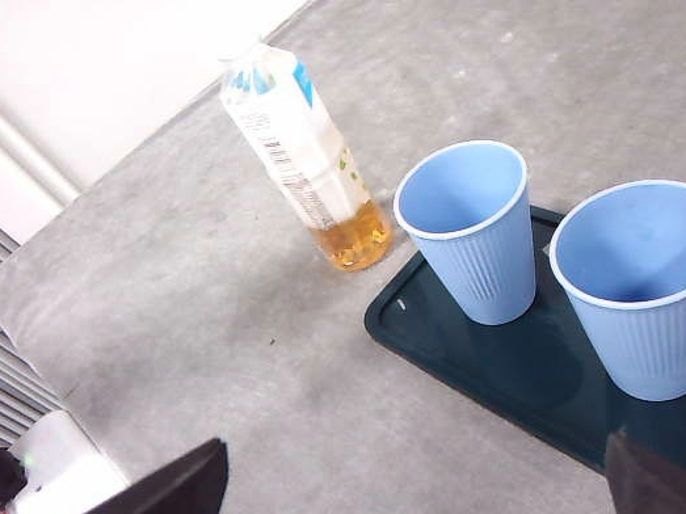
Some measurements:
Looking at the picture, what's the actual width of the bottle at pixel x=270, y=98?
0.060 m
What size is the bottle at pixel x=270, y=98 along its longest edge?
0.192 m
